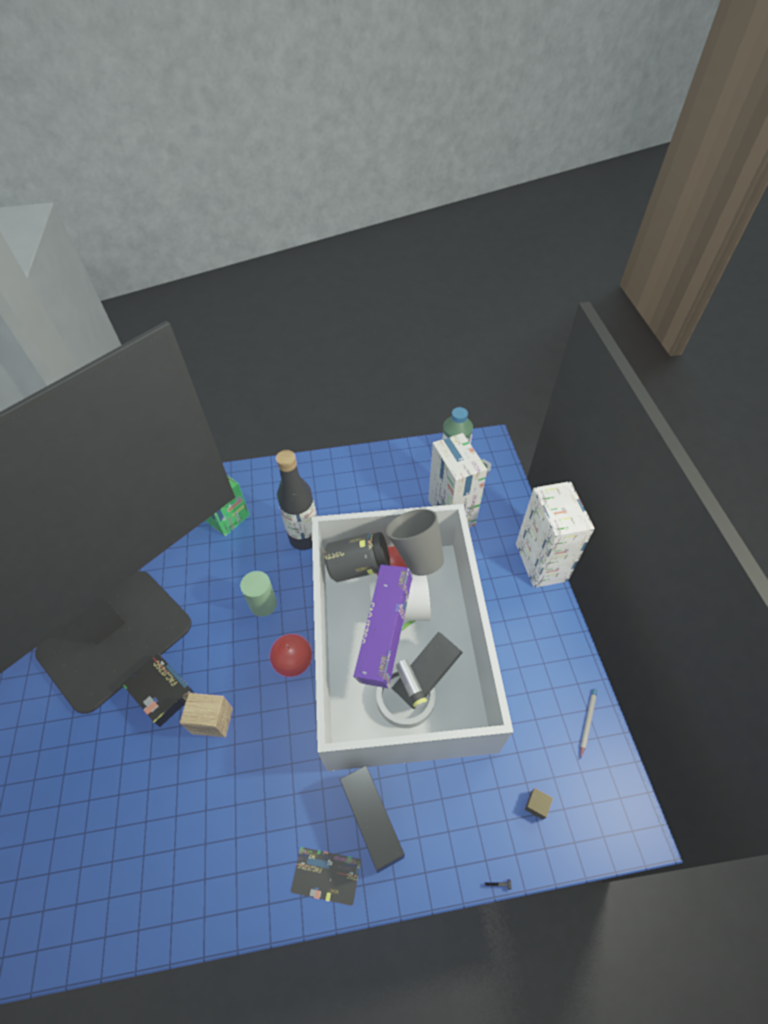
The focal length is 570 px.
- How far does the cylinder at (259, 593) lie from the point of view of this shot? Roughly is fine. Use a full sentence.
- From where the picture was taken, the cylinder at (259, 593) is about 93 cm away.
- The bottle at (295, 502): less than 200 cm from camera? Yes or no?
- yes
- How far is the cup at (421, 546) from me, looking through this camera? Roughly is fine. Use a full sentence.
- The camera sees the cup at (421, 546) at a depth of 88 cm.
